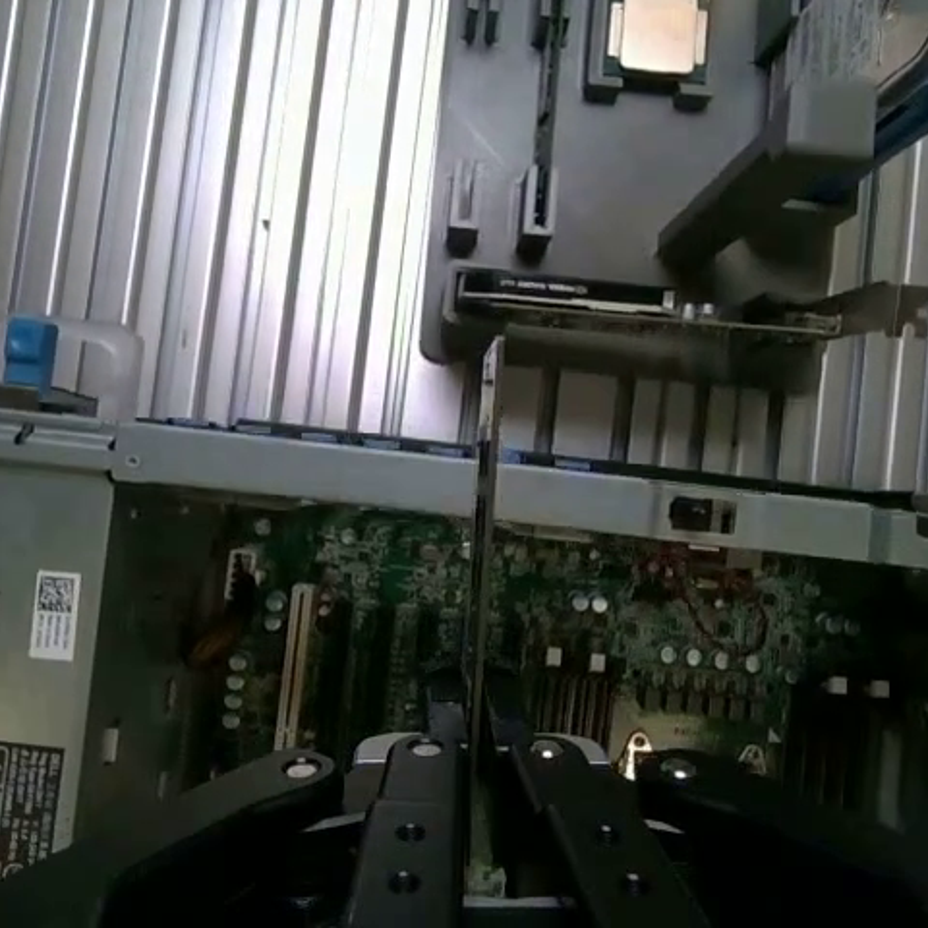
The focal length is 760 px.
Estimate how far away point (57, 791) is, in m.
0.219
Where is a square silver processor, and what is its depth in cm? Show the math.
Pixel: (656, 37)
Endpoints: (609, 38), (704, 38)
Apparent span = 704 - 609 = 95 px
Physical span: about 4.8 cm
Depth = focal length * physical span / apparent span = 760 * 4.8 / 95 = 38.4 cm
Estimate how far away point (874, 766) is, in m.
0.367
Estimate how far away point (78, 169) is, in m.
0.393
